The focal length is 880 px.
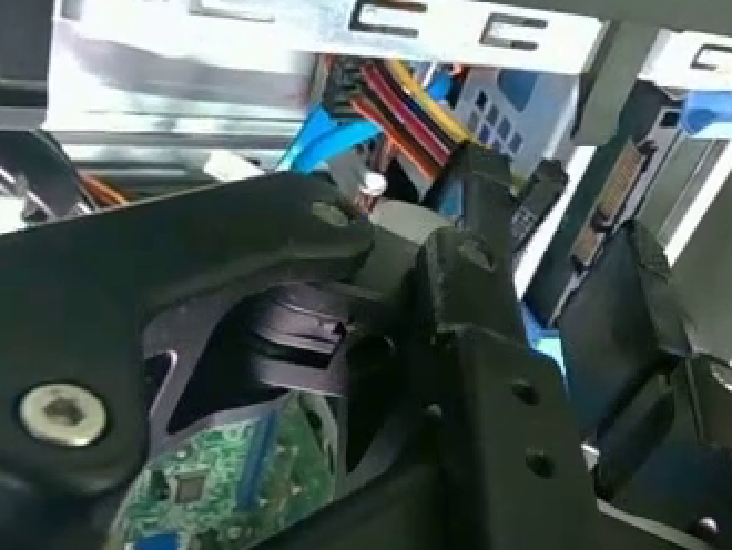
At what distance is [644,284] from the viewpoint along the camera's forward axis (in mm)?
139

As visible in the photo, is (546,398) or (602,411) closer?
(546,398)

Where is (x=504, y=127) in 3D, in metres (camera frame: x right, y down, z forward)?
(0.035, -0.037, 0.222)

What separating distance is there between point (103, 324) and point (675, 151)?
15.1 cm

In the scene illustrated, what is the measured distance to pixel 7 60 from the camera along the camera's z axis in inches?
4.43

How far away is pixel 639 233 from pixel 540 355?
0.062 meters

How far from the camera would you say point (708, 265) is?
0.280 meters

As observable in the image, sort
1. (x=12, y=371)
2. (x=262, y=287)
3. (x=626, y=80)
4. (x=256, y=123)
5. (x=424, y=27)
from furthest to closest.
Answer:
(x=256, y=123)
(x=626, y=80)
(x=424, y=27)
(x=262, y=287)
(x=12, y=371)

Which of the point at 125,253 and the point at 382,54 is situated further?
the point at 382,54

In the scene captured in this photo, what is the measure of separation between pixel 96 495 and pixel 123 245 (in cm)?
3.1

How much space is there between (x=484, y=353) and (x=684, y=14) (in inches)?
3.25

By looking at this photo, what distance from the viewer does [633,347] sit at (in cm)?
13.2

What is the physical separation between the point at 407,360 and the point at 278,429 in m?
0.320

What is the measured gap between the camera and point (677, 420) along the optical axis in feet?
0.370

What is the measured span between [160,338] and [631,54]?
0.100 metres

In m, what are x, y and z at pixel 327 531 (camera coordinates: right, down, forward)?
(-0.003, 0.021, 0.074)

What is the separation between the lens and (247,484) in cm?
46.0

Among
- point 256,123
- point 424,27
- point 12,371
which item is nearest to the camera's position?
point 12,371

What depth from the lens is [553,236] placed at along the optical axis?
216 millimetres

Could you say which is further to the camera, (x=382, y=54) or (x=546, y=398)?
(x=382, y=54)

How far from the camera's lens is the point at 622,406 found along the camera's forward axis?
129 mm

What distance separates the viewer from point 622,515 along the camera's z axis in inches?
3.45

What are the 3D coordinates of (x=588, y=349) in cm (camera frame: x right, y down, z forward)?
(3.7, 1.3, 14.5)
